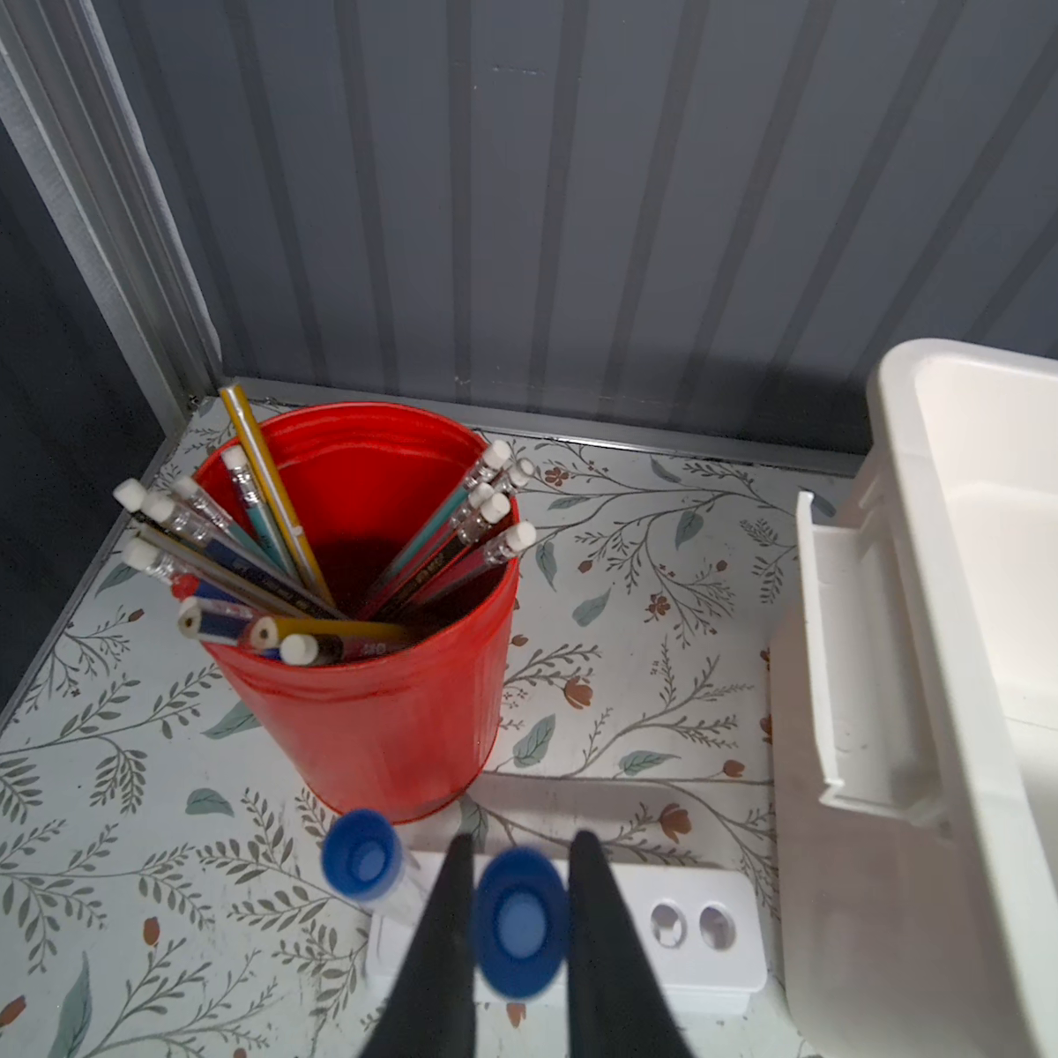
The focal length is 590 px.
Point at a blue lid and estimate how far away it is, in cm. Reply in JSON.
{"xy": [523, 897], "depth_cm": 7.8}
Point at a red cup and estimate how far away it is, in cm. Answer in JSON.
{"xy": [382, 729], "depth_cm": 19.3}
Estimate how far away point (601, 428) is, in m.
0.447
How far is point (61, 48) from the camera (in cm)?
30.3
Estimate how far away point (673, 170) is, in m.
0.334
